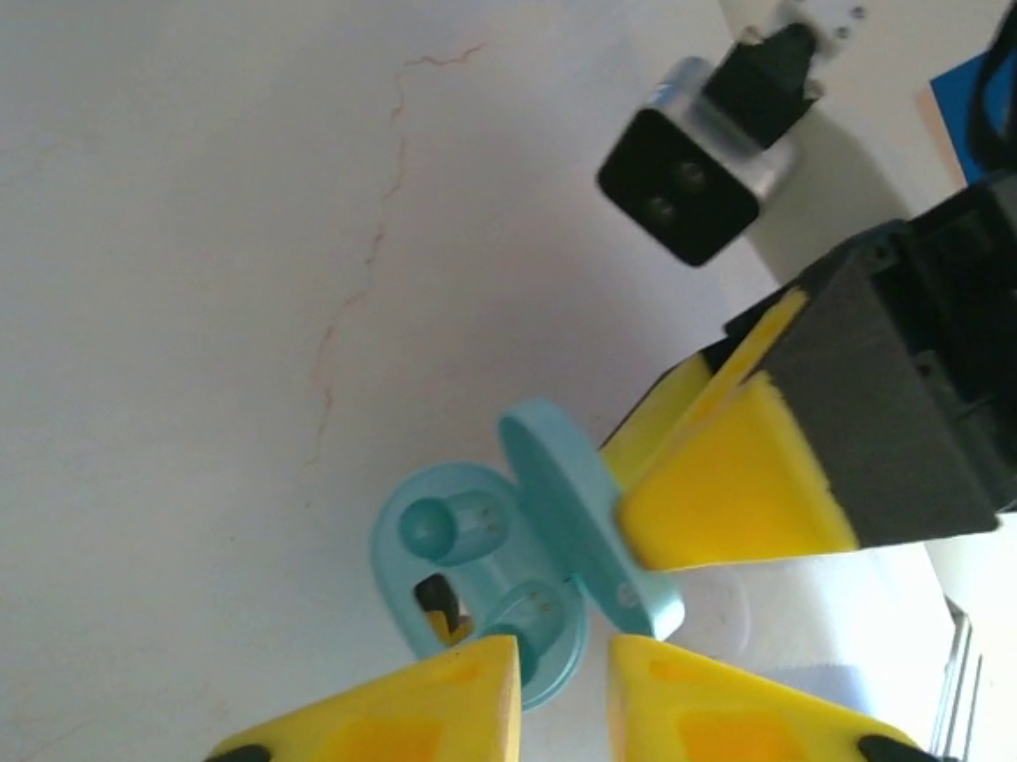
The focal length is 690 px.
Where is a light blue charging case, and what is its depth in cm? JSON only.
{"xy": [521, 546], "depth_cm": 15.2}
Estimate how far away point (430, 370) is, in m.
0.228
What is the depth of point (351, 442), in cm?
19.7
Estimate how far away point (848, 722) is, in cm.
6.7
